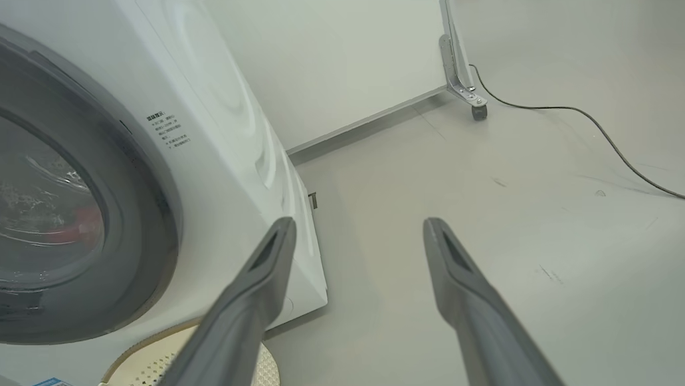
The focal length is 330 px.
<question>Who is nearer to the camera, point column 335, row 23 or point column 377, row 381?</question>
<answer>Point column 377, row 381</answer>
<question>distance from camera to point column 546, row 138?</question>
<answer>811 millimetres</answer>
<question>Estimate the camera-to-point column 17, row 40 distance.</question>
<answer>304 millimetres</answer>
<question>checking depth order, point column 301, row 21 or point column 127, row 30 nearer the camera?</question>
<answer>Point column 127, row 30</answer>
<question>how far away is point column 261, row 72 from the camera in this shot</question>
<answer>930 millimetres</answer>
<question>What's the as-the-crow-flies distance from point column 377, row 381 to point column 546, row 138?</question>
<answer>698 millimetres</answer>
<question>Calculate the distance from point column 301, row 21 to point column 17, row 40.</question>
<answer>679 millimetres</answer>
